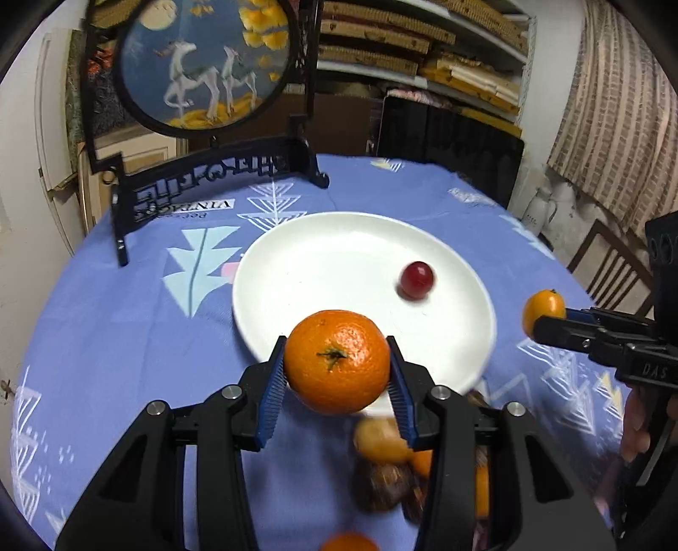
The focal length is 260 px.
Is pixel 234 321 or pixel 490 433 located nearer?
pixel 490 433

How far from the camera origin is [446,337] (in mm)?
236

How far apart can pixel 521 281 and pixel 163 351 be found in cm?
47.1

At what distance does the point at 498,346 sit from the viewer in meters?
0.242

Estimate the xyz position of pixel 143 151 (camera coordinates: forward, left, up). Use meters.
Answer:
(0.822, 0.858, 0.568)

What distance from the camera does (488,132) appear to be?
1099 millimetres

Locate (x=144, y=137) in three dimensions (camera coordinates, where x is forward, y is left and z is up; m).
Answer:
(0.787, 0.840, 0.621)

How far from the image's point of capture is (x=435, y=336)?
0.237 meters

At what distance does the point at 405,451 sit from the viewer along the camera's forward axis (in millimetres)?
135

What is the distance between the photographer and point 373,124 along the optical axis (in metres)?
1.073

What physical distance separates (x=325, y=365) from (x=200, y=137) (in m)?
0.395

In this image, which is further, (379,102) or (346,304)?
(379,102)

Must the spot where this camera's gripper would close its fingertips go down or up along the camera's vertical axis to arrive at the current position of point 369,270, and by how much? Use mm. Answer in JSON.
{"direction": "up", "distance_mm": 45}

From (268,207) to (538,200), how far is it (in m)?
1.456

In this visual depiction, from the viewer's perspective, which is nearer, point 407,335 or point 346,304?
point 407,335

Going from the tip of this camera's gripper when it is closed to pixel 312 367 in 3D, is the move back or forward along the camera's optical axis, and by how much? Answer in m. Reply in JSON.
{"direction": "back", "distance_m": 0.043}

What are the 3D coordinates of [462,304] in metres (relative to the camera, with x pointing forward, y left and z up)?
(0.261, -0.140, -0.027)

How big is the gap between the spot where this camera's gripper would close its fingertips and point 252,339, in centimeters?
7.9

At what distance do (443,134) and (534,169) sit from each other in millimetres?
724

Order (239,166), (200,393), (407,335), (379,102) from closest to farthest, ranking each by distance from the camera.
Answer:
(200,393)
(407,335)
(239,166)
(379,102)

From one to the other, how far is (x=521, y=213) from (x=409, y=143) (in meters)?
0.900

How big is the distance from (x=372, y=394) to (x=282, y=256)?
0.214 m

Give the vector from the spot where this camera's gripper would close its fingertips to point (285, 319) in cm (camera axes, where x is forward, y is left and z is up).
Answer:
(10.1, 4.5, -0.2)

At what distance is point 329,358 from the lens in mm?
88

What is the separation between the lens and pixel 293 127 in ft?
1.416

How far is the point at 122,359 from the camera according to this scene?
17.4cm

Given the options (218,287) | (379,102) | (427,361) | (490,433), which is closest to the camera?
(490,433)
